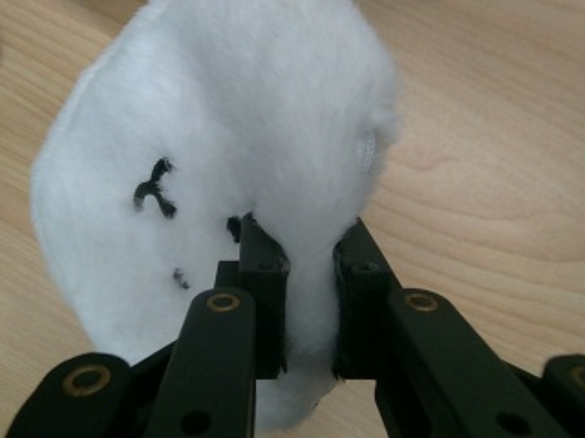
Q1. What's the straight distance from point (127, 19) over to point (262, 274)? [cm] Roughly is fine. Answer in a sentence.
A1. The vector from point (127, 19) to point (262, 274) has a length of 18 centimeters.

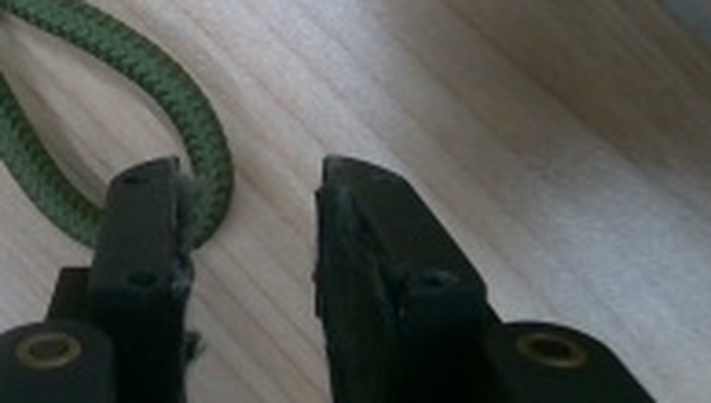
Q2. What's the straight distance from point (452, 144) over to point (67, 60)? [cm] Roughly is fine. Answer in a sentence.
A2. The vector from point (452, 144) to point (67, 60) has a length of 7 centimeters.

